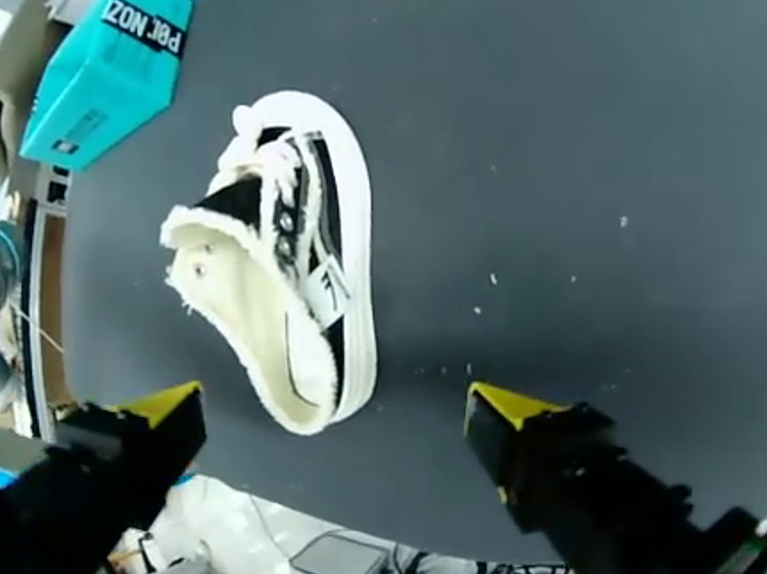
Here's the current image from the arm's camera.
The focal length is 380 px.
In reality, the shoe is 0.138 m wide.
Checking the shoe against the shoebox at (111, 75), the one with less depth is the shoe.
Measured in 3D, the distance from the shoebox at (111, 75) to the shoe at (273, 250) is 0.384 m.
